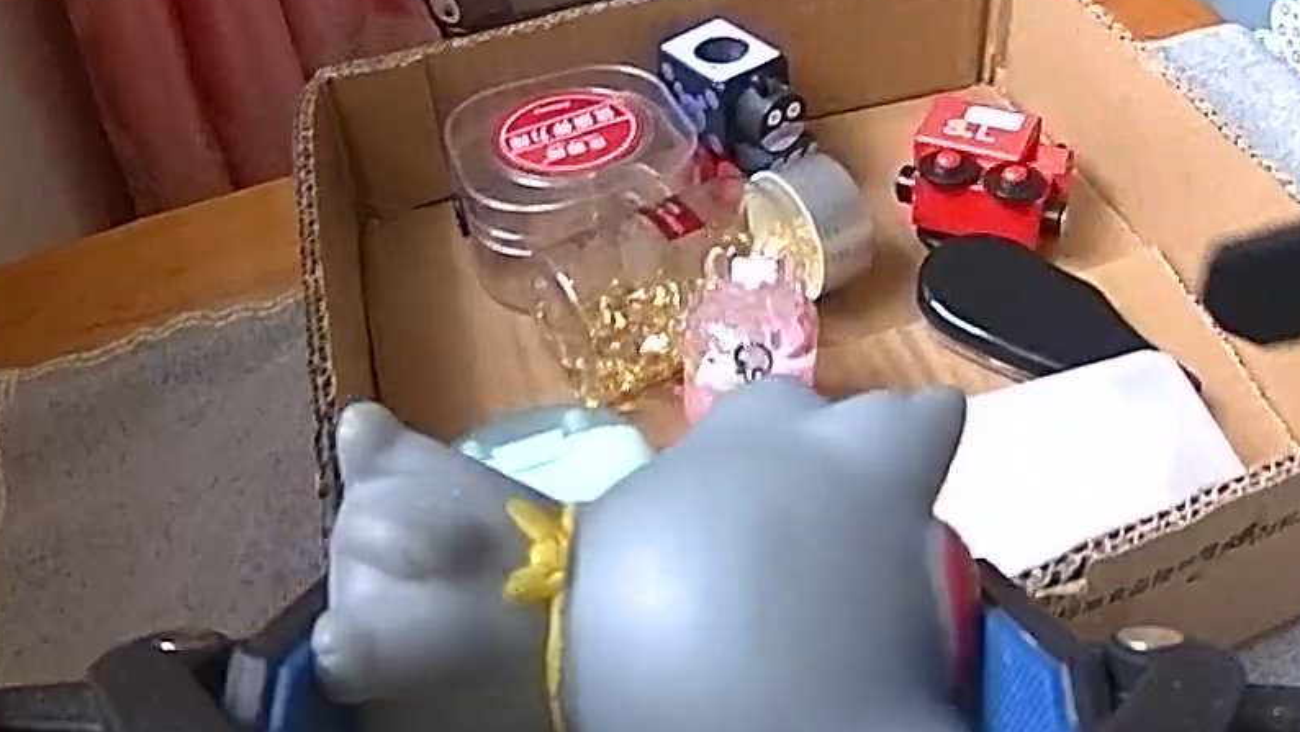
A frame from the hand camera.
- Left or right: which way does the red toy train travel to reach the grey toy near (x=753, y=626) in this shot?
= left
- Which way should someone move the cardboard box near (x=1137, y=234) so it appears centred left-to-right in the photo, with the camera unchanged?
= left
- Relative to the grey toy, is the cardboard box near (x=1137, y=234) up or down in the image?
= up
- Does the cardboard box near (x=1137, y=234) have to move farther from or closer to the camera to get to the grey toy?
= closer
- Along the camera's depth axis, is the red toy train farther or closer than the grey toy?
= farther
